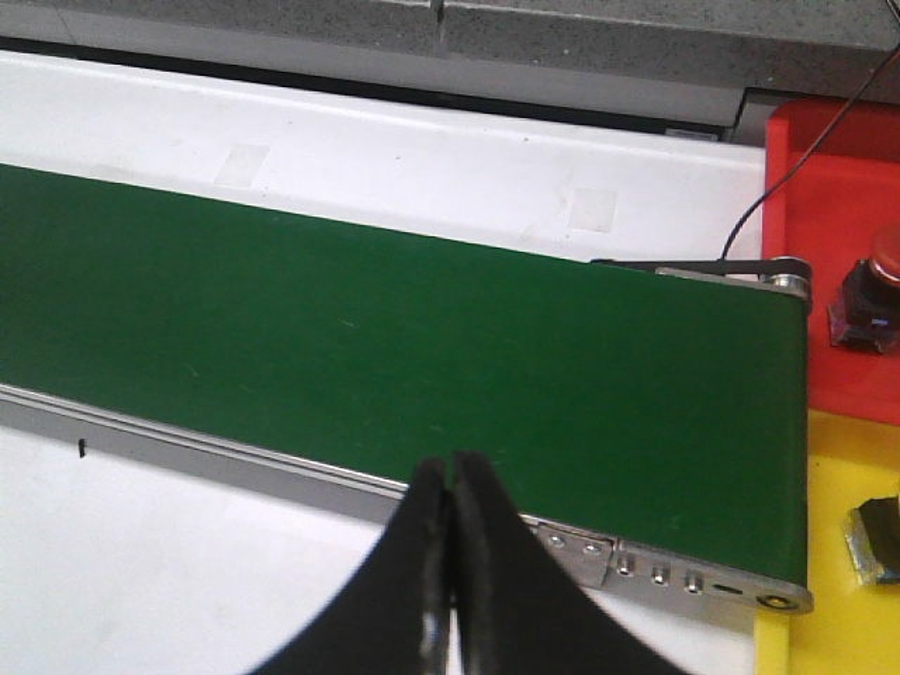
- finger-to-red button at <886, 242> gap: 34.0 cm.
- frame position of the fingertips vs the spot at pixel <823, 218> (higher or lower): Lower.
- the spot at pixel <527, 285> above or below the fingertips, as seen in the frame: Above.
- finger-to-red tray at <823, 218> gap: 44.5 cm.
